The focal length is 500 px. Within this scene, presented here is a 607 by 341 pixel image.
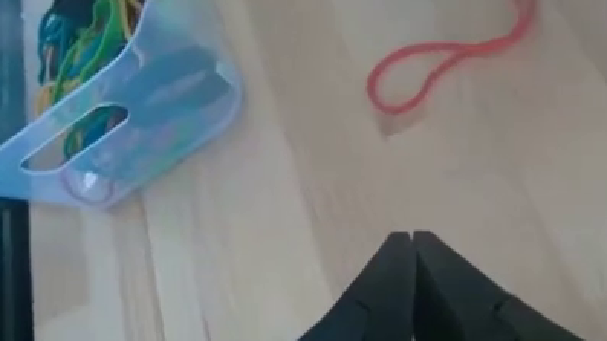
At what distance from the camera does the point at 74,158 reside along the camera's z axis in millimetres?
254

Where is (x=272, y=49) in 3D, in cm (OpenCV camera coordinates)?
(-1.6, -6.6, 27.9)

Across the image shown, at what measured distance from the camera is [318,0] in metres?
0.275

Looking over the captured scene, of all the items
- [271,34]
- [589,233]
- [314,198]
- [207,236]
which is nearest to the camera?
[589,233]

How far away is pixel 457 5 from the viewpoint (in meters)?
0.233

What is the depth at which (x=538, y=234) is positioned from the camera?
18.3 centimetres

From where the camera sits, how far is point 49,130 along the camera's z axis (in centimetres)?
22.4

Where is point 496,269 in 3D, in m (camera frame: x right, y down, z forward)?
(0.075, 0.039, 0.186)

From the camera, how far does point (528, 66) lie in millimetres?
206

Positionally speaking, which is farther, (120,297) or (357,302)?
(120,297)

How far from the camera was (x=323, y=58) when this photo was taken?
260mm

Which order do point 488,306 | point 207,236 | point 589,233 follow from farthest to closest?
point 207,236
point 589,233
point 488,306

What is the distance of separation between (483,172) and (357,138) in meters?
0.062

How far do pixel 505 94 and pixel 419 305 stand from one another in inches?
5.88

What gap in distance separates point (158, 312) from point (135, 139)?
0.288 feet

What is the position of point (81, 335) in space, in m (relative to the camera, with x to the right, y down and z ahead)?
(-0.119, 0.090, 0.279)

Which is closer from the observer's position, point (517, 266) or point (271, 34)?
point (517, 266)

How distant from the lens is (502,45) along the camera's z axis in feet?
0.706

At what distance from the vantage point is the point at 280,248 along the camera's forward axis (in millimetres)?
236

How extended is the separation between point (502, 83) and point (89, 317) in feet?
0.802

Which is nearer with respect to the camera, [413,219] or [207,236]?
[413,219]

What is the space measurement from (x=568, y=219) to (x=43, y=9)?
0.398 m

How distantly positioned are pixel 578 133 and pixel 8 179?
0.822 ft
